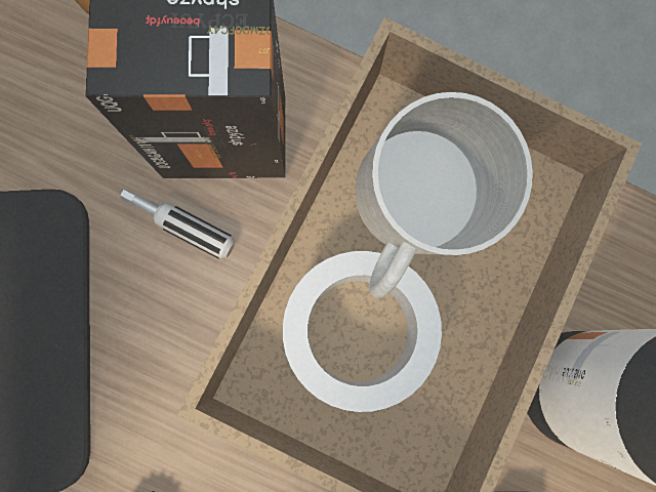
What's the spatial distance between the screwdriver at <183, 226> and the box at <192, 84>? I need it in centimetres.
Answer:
16.2 centimetres
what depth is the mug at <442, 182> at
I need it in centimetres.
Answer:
45.7 centimetres
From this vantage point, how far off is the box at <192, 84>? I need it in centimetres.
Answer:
33.3 centimetres
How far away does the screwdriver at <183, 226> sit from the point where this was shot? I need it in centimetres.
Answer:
47.5 centimetres
